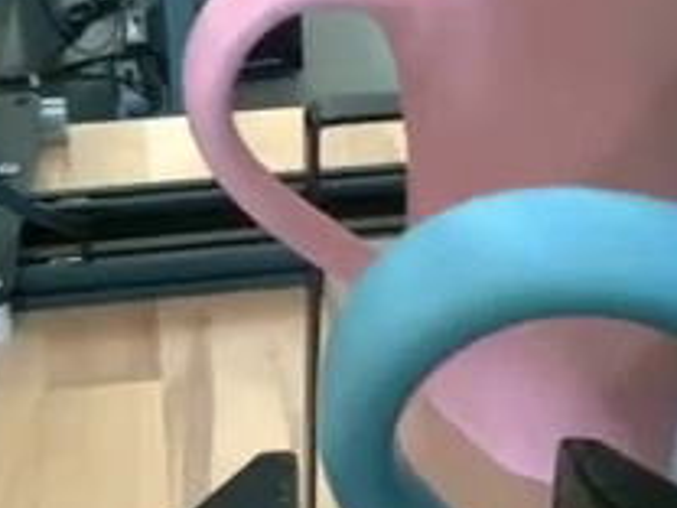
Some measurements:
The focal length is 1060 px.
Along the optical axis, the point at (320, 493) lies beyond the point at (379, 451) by 0.277 metres.
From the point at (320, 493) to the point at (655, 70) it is 0.259 metres.
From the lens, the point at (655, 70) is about 0.137 metres away.
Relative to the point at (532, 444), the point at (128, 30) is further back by 2.275 metres.
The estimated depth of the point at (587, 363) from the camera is 0.163 metres.
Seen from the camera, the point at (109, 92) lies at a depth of 2.132 metres.
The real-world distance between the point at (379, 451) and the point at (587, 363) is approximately 0.080 metres.
